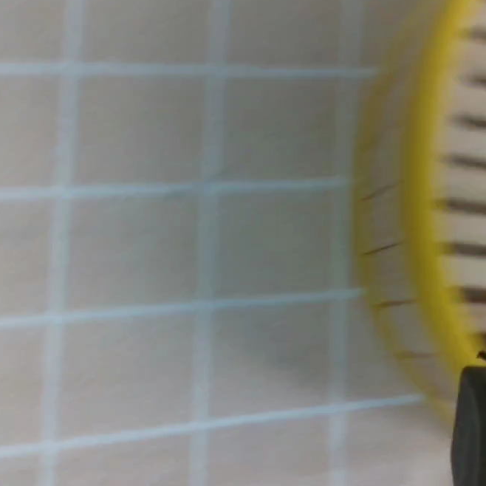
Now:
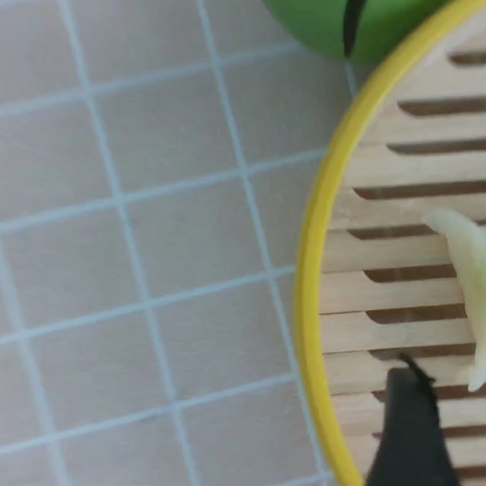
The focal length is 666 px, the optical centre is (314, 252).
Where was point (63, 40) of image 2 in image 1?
out of view
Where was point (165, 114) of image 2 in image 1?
out of view
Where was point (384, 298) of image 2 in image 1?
[456, 103]
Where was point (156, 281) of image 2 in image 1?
[212, 53]
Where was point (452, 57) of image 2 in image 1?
out of view
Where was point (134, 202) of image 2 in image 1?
out of view
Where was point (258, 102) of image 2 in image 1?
out of view
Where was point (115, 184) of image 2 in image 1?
out of view
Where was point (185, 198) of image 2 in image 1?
out of view
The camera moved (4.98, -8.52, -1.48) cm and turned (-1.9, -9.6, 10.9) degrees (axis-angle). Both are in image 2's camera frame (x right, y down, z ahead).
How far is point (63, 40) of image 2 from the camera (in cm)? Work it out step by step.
In image 1: out of view, so can't triangulate
Depth ≈ 24.9 cm
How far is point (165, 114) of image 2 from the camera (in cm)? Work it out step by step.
In image 1: out of view, so can't triangulate
Depth ≈ 25.1 cm
